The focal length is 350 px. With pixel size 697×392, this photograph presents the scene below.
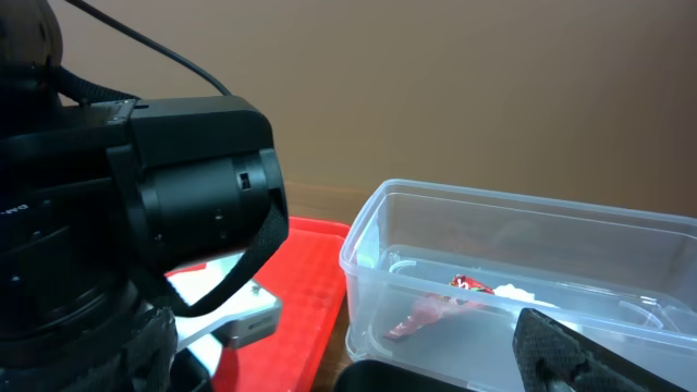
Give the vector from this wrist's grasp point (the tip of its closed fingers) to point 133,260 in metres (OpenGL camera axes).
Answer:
(-0.075, 0.011, -0.029)

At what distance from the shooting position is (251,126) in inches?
5.17

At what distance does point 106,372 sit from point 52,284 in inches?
2.81

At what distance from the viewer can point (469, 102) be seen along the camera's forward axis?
534 mm

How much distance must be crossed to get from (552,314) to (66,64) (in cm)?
92.7

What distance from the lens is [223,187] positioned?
128 mm

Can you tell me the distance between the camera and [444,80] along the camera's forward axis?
1.742 feet

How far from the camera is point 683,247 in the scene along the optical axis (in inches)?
13.10

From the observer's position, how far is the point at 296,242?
47.1 cm

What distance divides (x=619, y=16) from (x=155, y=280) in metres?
0.581

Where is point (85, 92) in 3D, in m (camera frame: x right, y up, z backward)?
(-0.105, 0.041, -0.141)

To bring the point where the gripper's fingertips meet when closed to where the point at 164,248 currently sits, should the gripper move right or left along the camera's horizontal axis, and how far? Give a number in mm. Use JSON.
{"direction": "left", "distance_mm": 63}

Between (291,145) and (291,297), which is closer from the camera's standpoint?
(291,297)

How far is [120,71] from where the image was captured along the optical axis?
2.255ft

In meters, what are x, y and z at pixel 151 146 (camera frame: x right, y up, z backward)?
(-0.065, 0.016, -0.118)

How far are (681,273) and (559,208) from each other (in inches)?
4.88

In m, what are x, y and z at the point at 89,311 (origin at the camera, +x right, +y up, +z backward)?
(-0.093, -0.043, -0.127)

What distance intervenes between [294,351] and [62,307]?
0.221 meters

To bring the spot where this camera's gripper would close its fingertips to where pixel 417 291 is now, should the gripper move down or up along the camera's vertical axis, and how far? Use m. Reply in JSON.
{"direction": "down", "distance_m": 0.033}

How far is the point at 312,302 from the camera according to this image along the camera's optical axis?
1.203 feet

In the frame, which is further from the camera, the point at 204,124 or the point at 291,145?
the point at 291,145

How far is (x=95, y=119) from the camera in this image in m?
0.113

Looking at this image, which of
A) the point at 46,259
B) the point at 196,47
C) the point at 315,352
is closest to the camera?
the point at 46,259

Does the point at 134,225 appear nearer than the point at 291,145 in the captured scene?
Yes

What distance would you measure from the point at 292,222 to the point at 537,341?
1.425 ft

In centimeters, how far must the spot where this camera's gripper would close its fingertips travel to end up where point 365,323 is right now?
22.2

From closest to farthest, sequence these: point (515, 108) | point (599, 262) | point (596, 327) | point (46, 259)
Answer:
point (46, 259), point (596, 327), point (599, 262), point (515, 108)
